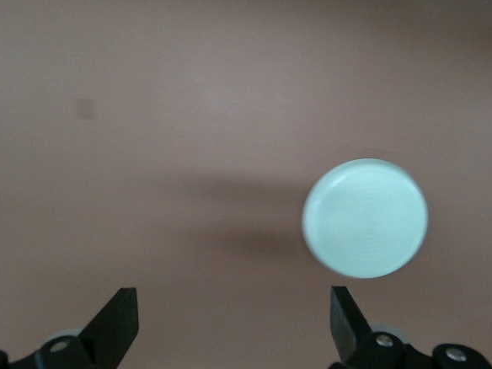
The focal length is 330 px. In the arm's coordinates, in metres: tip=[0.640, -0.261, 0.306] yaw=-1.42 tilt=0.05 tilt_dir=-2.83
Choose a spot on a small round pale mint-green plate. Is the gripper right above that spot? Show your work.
Small round pale mint-green plate: pixel (365, 213)
Spot straight below the gripper: (245, 183)
Offset right in the picture ≈ 0.167 m
Offset up in the picture ≈ -0.042 m
Picture right, in the arm's axes = (cos(yaw), sin(yaw)) = (cos(-1.42), sin(-1.42)) = (0.150, -0.989)
Picture up, in the arm's axes = (-sin(yaw), cos(yaw)) = (0.989, 0.150)
Move = offset right × picture right + offset up × picture up = 0.167 × (0.150, -0.989) + (-0.042) × (0.989, 0.150) = (-0.016, -0.171) m
Goal = tip + move = (0.640, -0.261) + (-0.016, -0.171) = (0.624, -0.432) m
Length of the move = √((-0.016)² + (-0.171)²) = 0.172 m
Lined up (within 0.02 m)? 0.172 ≥ 0.02, so no
